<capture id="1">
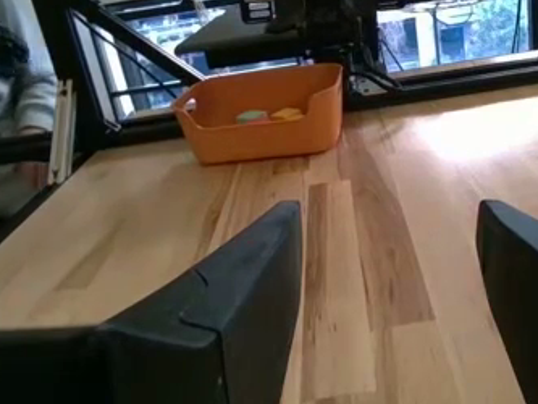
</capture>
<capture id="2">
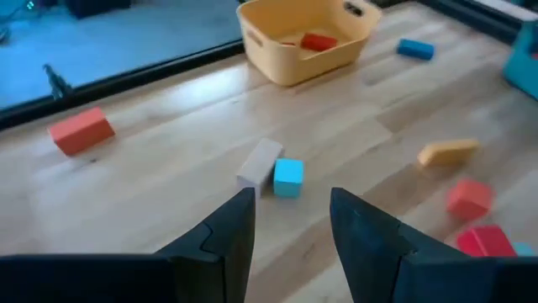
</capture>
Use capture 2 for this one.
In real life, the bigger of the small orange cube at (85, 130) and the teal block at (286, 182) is the small orange cube.
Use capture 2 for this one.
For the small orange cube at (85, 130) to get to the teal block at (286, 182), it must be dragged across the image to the right.
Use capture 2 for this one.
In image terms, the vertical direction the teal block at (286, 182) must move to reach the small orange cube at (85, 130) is up.
